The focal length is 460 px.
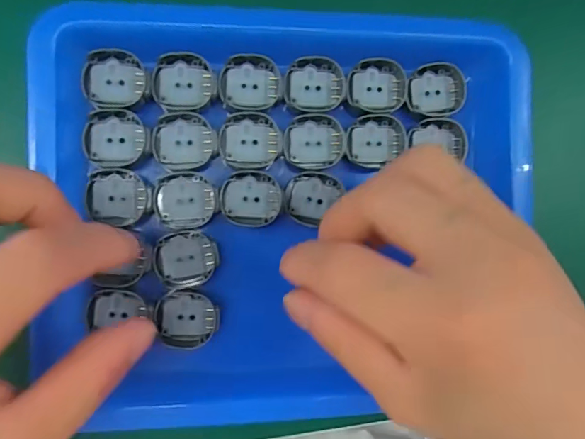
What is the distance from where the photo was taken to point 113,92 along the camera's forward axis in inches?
7.94

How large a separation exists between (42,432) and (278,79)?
0.165m

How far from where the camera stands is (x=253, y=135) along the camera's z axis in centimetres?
21.2

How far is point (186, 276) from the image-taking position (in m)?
0.208

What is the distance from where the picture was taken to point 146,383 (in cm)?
19.1

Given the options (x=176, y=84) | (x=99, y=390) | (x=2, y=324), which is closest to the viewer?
(x=2, y=324)

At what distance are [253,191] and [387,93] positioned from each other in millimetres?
80

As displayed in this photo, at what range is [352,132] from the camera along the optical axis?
0.218 m

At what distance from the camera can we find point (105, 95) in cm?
20.1

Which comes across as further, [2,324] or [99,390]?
[99,390]

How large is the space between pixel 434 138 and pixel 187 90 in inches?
4.74

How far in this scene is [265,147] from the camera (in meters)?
0.213

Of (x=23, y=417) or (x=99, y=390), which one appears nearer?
(x=23, y=417)

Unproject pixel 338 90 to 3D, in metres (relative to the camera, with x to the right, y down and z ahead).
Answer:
(0.022, -0.061, 0.218)

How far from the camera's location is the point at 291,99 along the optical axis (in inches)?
8.43

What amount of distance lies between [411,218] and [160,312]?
0.400ft

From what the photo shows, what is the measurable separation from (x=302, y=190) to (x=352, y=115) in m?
0.044

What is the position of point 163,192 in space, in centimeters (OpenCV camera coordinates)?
(-5.8, -1.2, 20.6)

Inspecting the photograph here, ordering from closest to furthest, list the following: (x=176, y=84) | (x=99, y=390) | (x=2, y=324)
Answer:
(x=2, y=324) < (x=99, y=390) < (x=176, y=84)

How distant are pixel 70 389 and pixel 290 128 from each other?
138 millimetres

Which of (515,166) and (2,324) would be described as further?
(515,166)

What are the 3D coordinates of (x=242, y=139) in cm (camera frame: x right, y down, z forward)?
(-2.3, -3.7, 21.2)

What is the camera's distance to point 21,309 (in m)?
0.124
